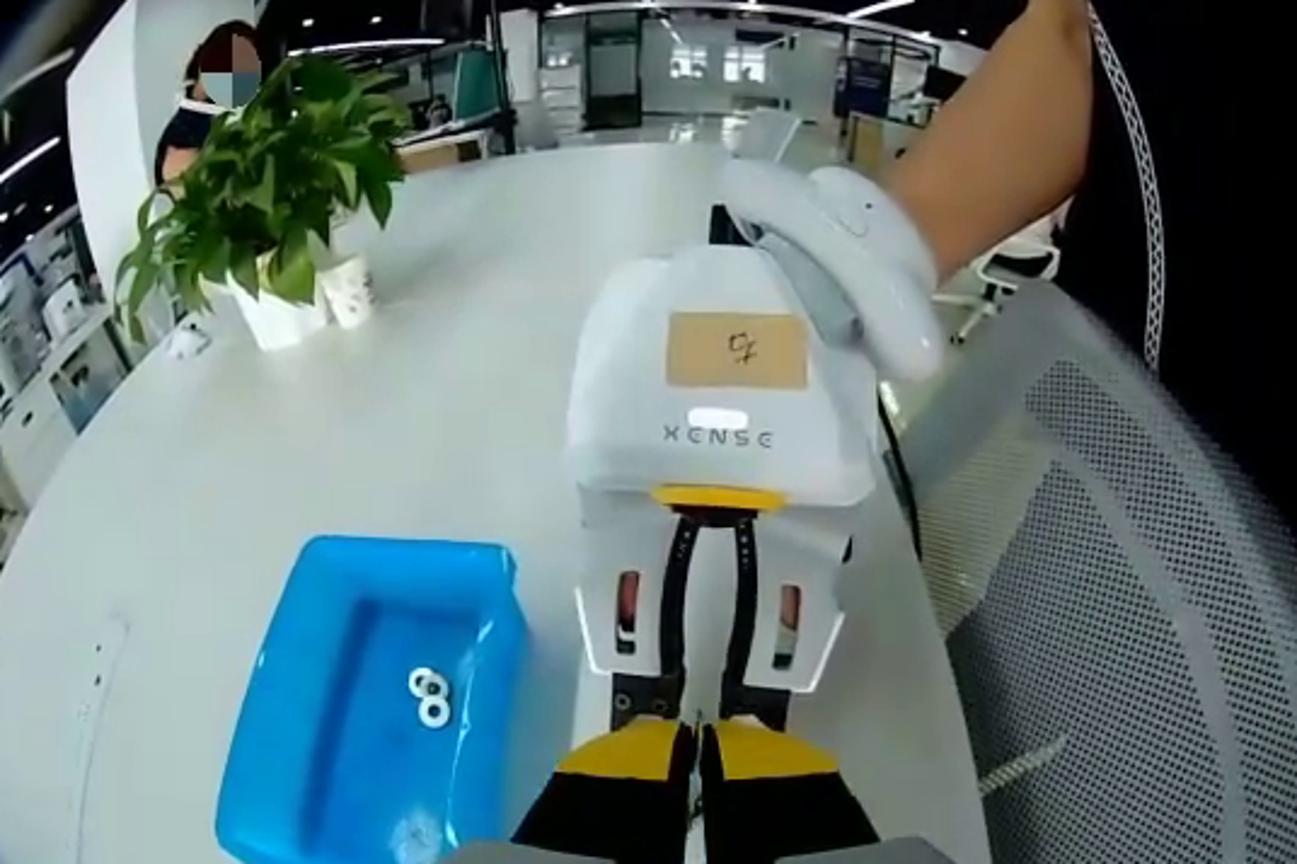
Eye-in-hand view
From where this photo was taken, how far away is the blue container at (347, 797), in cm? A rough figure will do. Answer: ~17 centimeters
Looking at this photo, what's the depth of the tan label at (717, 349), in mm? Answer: ~90 millimeters
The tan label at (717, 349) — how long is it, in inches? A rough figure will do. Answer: ~1 inch
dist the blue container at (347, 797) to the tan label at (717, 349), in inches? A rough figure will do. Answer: ~10 inches
